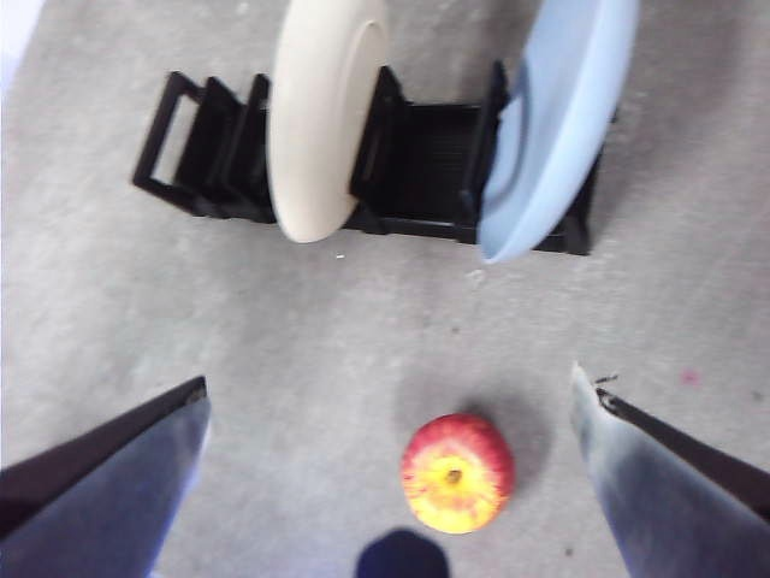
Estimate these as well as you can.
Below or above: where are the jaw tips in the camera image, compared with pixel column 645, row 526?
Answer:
Above.
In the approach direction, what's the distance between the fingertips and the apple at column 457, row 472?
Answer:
14.9 centimetres.
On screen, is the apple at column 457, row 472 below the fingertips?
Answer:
Yes.
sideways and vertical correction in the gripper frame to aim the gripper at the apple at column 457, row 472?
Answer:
Right: 3.9 centimetres and down: 15.0 centimetres.
